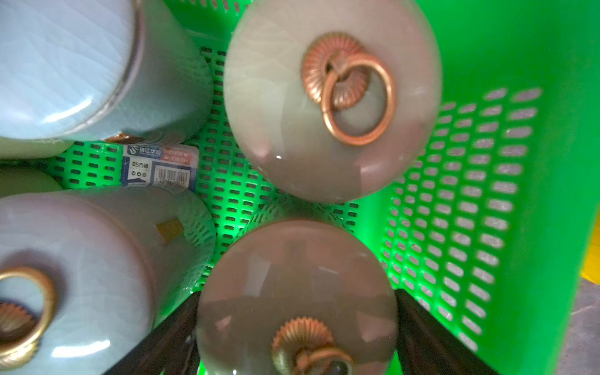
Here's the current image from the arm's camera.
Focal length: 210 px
### Tell me how the hand must move, in its own frame, to be at the sticker @ (157, 166). Use millimetres. Reply in plain English.
For the tool tip to get to the sticker @ (157, 166), move it 105 mm left, 29 mm up and 83 mm forward.

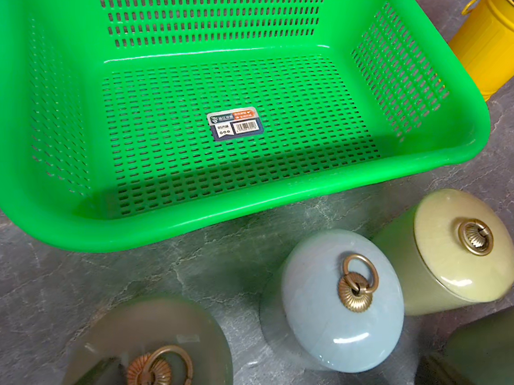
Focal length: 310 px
### Tell me how the hand must move, in its own frame, to be at the green basket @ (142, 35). Use millimetres. Reply in plain English.
For the tool tip to get to the green basket, move it 134 mm left, 86 mm up and 296 mm forward.

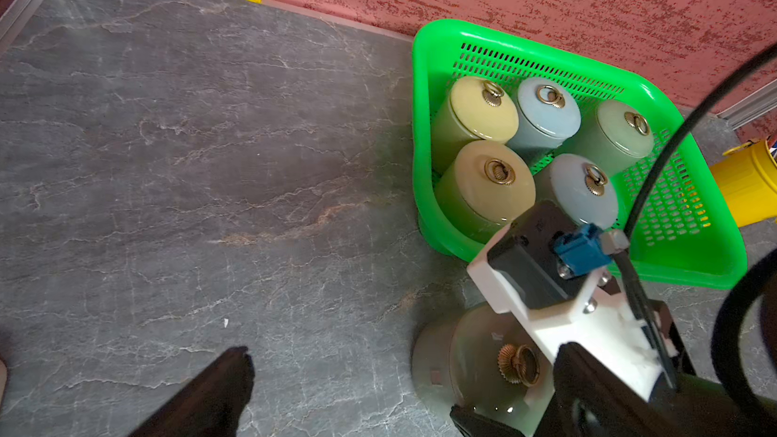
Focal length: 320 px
### Tell me how the hand must move, in its own frame, to be at the blue canister @ (545, 103). Use millimetres. Reply in plain English.
For the tool tip to get to the blue canister @ (545, 103), move it 155 mm right, 2 mm up and 280 mm forward.

